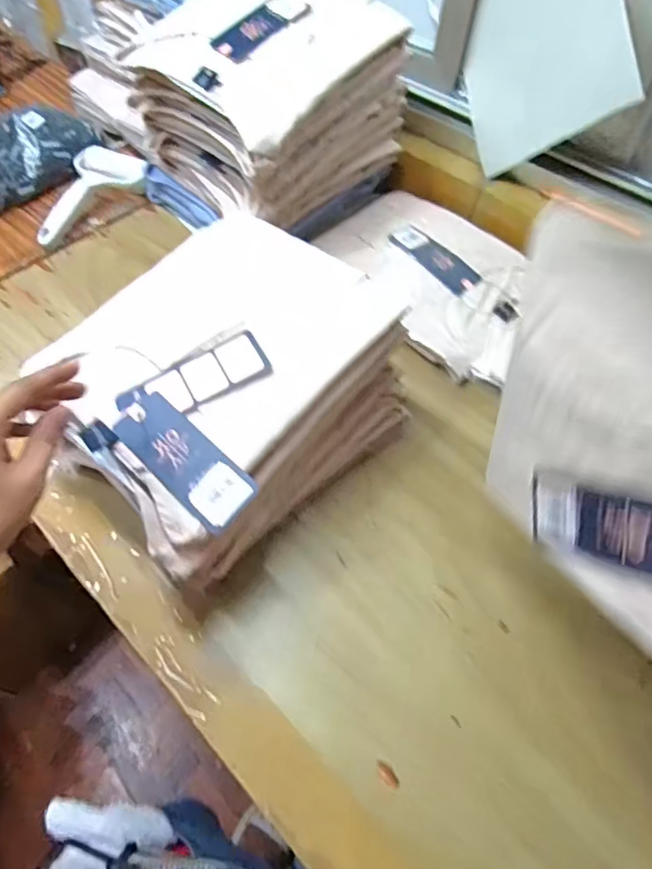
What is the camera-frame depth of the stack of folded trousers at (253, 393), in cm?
49.5
